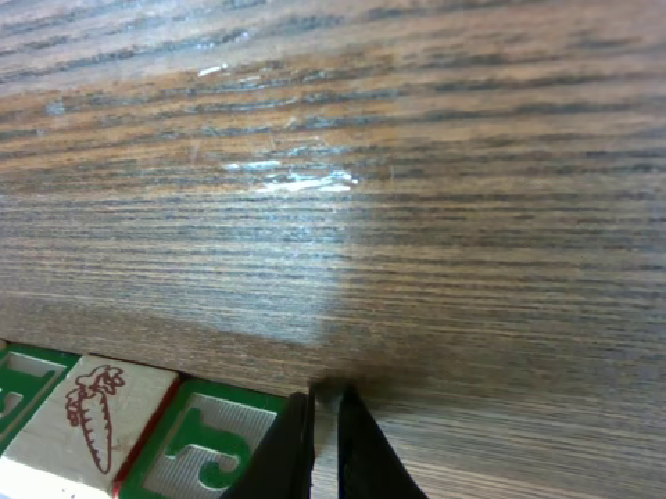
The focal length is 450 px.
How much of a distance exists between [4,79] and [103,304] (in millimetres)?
50

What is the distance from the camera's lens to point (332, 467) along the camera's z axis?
118mm

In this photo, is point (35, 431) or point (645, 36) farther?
point (35, 431)

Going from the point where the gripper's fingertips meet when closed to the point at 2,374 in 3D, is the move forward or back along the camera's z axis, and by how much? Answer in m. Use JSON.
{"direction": "forward", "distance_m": 0.023}

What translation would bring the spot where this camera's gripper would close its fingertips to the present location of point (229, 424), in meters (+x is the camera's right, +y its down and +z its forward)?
(-0.021, 0.003, 0.002)

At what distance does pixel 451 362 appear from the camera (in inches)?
3.06

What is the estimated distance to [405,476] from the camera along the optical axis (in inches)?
2.39

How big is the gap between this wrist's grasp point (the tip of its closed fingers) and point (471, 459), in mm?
33

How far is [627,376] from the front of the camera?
0.068 metres

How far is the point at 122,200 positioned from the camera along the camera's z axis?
75 millimetres

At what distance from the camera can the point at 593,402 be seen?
74 mm

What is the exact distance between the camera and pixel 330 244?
0.068 meters

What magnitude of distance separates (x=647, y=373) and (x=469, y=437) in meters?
0.036

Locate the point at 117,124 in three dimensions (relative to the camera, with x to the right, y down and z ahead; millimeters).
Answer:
(-31, -18, 65)

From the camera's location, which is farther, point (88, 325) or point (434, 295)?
point (88, 325)

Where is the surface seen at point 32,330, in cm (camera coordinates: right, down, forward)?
(-8.0, 2.2, 11.8)

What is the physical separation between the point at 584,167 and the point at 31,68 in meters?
0.074

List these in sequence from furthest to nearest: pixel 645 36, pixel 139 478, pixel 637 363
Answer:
pixel 139 478 → pixel 637 363 → pixel 645 36

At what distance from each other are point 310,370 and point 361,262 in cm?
3.4

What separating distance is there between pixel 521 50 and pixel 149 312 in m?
0.084

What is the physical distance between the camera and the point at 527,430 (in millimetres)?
84

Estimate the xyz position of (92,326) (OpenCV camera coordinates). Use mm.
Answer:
(-57, 18, 106)

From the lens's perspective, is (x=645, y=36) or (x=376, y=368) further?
(x=376, y=368)

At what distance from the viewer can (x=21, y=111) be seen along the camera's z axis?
0.069 m

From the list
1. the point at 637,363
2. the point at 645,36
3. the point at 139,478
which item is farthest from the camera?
the point at 139,478

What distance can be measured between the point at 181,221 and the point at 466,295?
4.7 centimetres

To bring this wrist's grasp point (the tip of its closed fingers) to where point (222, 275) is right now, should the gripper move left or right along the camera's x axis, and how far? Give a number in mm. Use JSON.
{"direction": "left", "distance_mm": 18}
